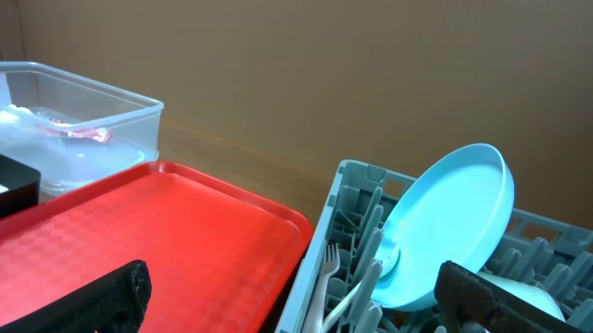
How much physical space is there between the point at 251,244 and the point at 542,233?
0.41m

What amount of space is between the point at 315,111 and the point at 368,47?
155 millimetres

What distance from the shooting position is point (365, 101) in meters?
0.58

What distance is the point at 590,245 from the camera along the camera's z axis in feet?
1.35

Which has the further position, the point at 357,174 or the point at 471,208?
the point at 357,174

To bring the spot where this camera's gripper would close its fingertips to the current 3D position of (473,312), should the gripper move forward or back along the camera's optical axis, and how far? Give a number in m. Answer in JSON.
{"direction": "back", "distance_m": 0.017}

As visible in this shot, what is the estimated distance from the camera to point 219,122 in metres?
0.70

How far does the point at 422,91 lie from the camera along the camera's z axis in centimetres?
53.8

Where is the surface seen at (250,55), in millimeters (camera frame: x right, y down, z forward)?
(-88, -227, 619)

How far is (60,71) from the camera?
558 millimetres

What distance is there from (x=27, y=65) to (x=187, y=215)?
0.46 meters

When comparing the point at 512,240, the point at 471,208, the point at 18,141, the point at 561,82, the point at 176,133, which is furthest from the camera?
the point at 176,133

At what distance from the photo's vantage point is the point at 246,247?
379 millimetres

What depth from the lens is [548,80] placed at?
0.47 metres

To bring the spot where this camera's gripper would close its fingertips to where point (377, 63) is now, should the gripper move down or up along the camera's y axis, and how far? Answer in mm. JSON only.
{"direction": "up", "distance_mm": 222}

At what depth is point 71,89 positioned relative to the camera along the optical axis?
558 millimetres

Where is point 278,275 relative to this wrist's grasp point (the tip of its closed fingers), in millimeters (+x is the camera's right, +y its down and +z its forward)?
(-17, 92, 253)

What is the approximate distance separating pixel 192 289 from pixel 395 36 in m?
0.50

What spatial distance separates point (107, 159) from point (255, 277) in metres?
0.28

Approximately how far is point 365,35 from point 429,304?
1.506 feet

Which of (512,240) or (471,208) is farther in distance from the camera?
(512,240)

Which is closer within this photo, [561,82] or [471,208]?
[471,208]

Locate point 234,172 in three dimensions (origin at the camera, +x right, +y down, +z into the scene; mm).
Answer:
(-110, 13, 566)

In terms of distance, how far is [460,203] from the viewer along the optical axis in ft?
0.97

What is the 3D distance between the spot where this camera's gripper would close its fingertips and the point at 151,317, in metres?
0.24

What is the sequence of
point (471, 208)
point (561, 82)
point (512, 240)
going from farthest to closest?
point (561, 82) → point (512, 240) → point (471, 208)

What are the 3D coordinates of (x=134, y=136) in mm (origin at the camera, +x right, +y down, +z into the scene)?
(-246, -45, 464)
